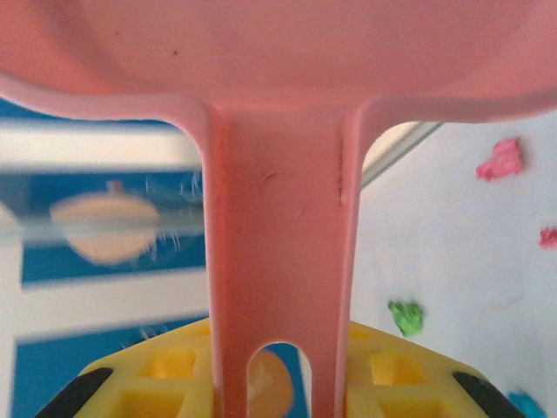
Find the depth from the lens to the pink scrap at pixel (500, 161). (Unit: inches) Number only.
17.2

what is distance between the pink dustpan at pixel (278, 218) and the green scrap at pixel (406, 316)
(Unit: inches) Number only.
25.8

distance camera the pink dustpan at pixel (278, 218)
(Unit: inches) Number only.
2.4

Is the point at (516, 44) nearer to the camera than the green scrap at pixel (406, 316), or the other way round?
point at (516, 44)

